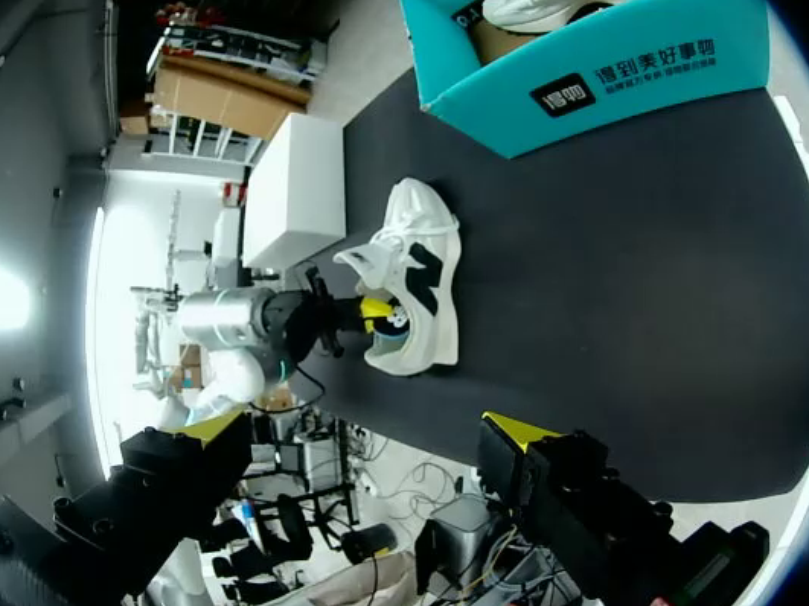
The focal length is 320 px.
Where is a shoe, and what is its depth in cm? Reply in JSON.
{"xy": [410, 261], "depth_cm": 41.7}
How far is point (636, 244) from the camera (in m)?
0.235
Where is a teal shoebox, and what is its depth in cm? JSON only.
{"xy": [521, 105], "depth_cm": 24.6}
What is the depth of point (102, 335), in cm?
344.6
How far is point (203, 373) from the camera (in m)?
3.884
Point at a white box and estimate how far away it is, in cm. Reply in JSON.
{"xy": [294, 200], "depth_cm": 62.5}
